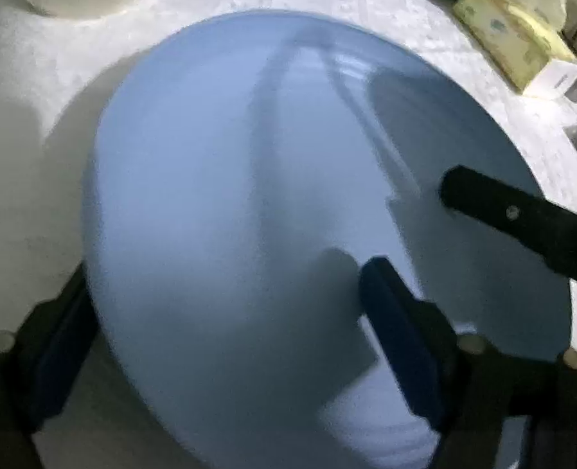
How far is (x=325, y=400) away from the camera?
0.11 metres

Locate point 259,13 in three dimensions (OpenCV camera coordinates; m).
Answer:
(-0.010, -0.089, 0.142)

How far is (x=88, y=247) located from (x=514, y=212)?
0.476 ft

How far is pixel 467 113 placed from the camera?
0.18 meters

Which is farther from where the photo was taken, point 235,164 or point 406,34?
point 406,34

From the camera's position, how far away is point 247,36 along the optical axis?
0.14 meters

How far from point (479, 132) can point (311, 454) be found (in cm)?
16.5

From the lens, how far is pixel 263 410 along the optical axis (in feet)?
0.33

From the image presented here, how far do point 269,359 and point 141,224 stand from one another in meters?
0.05

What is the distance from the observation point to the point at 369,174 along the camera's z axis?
0.16 metres

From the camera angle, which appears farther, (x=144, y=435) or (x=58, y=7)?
(x=58, y=7)

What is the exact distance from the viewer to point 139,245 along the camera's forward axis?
10.1 cm

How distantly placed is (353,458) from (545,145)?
0.940 ft

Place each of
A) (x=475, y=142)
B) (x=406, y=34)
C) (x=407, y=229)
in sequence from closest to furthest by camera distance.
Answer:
(x=407, y=229), (x=475, y=142), (x=406, y=34)

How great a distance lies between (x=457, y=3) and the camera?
1.040 ft

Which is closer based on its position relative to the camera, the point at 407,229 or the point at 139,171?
the point at 139,171

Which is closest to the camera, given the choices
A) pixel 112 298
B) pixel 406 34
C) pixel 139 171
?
pixel 112 298

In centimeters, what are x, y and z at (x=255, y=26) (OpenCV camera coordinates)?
(-1.2, -8.4, 14.4)

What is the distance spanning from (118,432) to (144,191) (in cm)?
7.4

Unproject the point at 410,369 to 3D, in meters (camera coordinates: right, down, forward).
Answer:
(0.029, 0.032, 0.086)

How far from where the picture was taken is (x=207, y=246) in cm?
11.7

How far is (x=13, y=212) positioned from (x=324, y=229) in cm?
11.0

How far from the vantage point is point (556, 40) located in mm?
268
